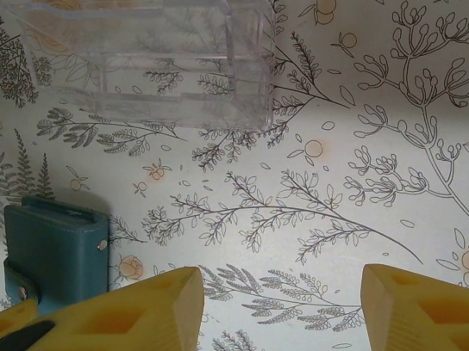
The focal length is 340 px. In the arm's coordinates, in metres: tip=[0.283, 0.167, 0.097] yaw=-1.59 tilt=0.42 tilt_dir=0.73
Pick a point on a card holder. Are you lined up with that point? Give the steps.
Card holder: at (56, 262)
Going straight down, the gripper lands at: (328, 200)
Offset right in the picture ~ -0.161 m
Offset up in the picture ~ -0.043 m
Picture right, in the arm's axes = (cos(yaw), sin(yaw)) = (cos(-1.59), sin(-1.59)) = (-0.019, -1.000)
Picture up, in the arm's axes = (-sin(yaw), cos(yaw)) = (1.000, -0.019)
Move = offset right * picture right + offset up * picture up = -0.161 * (-0.019, -1.000) + (-0.043) * (1.000, -0.019) = (-0.040, 0.162) m
New position = tip + move = (0.283, 0.167) + (-0.040, 0.162) = (0.243, 0.329) m
Distance to move = sqrt((-0.040)**2 + 0.162**2) = 0.167 m
Lined up (within 0.02 m)? 0.167 >= 0.02, so no
